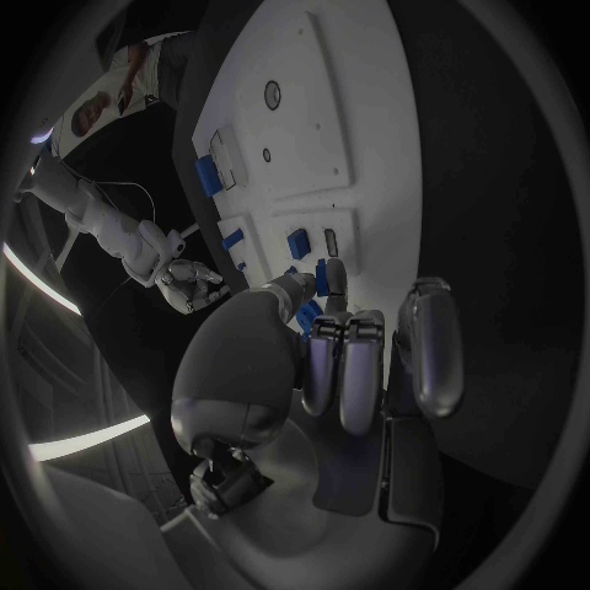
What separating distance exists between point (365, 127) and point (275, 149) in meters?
0.084

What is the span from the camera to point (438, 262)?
3.70 inches

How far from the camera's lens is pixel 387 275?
12.7 cm

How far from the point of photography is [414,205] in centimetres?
8.5

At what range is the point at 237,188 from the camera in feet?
0.746

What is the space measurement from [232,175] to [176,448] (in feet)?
5.155

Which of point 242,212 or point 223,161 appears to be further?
point 242,212

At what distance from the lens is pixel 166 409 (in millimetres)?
1031

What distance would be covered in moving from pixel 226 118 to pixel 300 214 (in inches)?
6.16

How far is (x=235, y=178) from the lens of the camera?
7.31 inches

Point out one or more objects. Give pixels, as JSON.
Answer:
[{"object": "small blue peg", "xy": [321, 279]}]

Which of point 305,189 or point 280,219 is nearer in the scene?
point 305,189

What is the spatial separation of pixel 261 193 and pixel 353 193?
0.415 feet

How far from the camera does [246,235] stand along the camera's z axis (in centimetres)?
25.5

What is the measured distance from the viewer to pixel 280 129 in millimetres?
115

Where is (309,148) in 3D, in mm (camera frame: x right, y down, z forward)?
(10, -92, 109)

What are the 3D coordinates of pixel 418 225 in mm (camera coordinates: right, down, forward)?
(81, -38, 89)

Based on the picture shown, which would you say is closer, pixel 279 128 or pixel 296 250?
pixel 279 128
